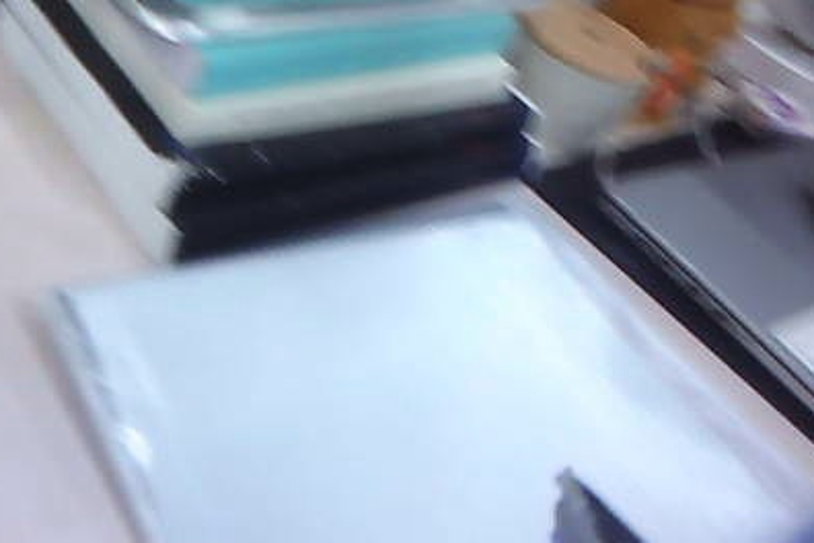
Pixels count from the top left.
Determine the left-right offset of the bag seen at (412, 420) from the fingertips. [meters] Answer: 0.06 meters right
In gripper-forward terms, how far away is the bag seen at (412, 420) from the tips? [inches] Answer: 10 inches
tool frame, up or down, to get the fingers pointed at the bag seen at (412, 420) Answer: down
